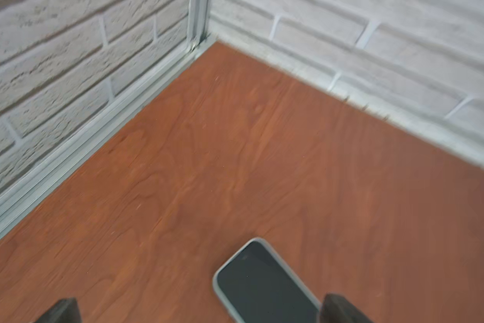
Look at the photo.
left or right for the phone at column 271, row 305 Pretty sure it's right.
From the hand camera, give the phone at column 271, row 305's vertical offset from the gripper centerline. Should be 159 millimetres down.
How far must I push the gripper forward so the fingertips line up with the phone at column 271, row 305? 108 millimetres or so.
